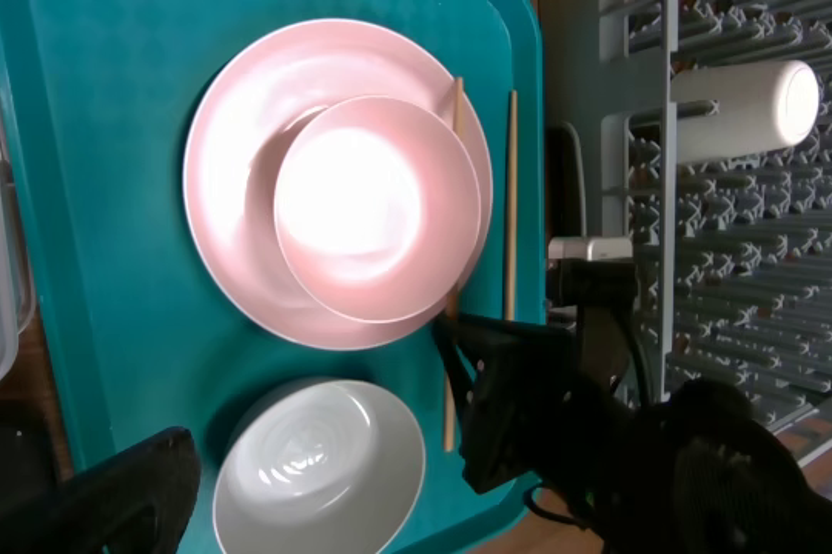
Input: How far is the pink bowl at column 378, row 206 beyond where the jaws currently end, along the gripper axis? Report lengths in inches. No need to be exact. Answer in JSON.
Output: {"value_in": 9}
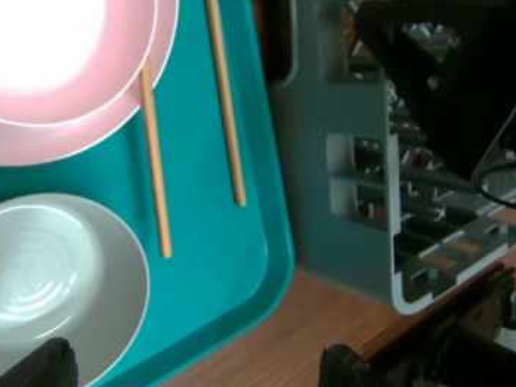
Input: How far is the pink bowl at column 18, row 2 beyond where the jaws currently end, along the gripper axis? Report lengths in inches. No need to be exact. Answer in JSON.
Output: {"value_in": 8}
